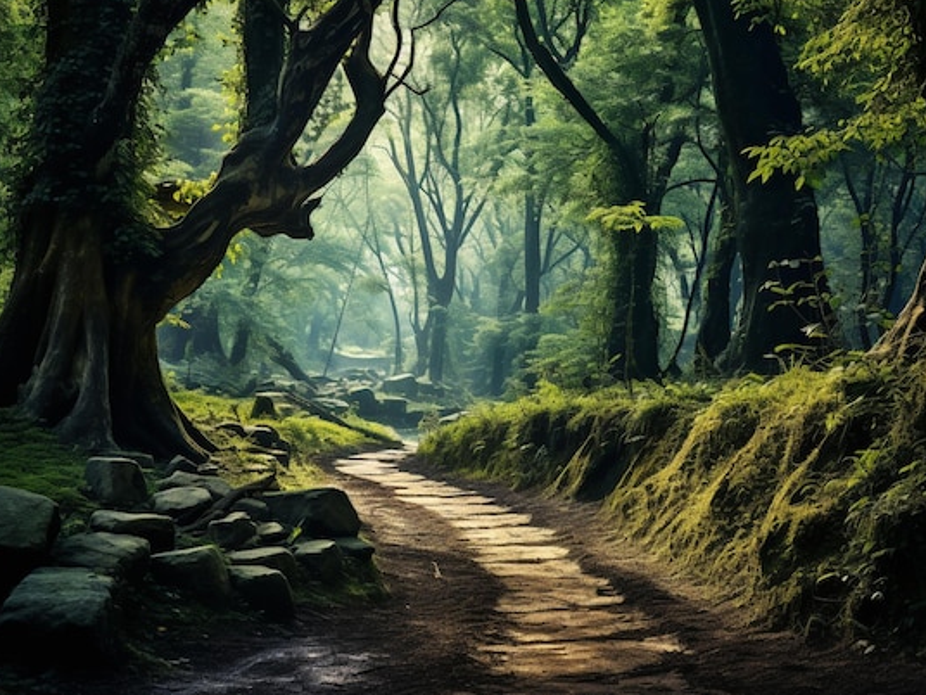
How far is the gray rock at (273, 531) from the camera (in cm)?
755.9
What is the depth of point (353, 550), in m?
7.789
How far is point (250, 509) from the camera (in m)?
8.102
